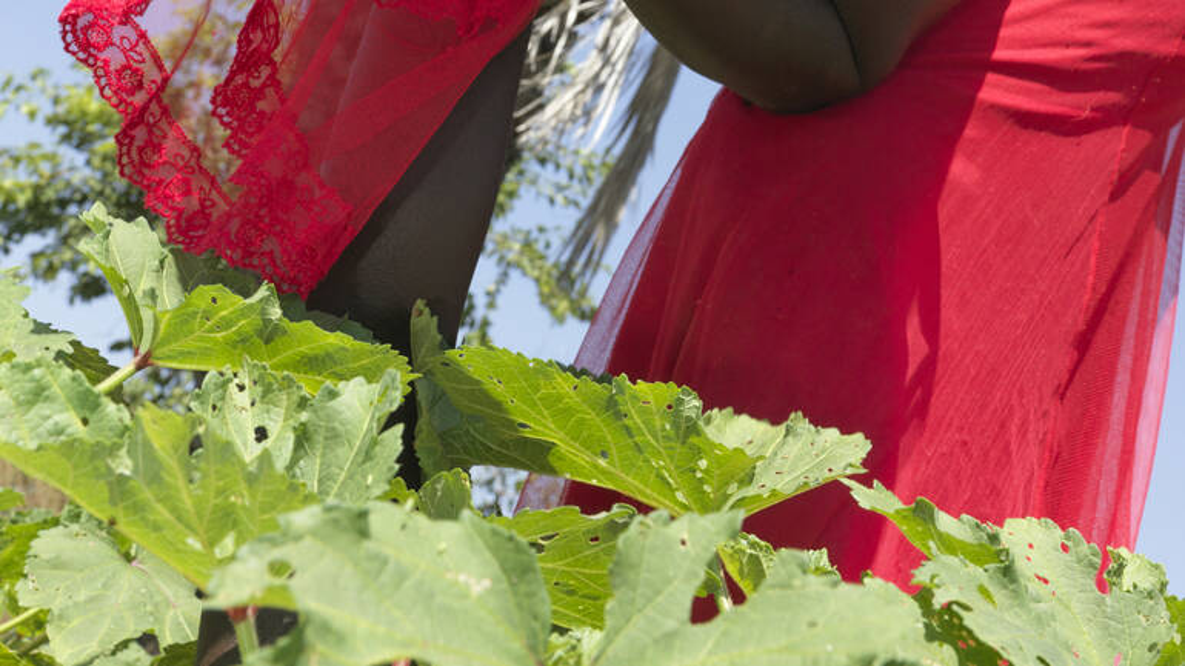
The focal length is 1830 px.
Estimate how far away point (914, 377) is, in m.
1.404
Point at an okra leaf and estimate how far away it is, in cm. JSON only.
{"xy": [610, 431], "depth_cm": 97.6}
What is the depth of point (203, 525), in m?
0.720
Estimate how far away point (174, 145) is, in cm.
120.7
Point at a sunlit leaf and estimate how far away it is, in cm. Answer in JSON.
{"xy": [574, 557], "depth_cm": 89.0}
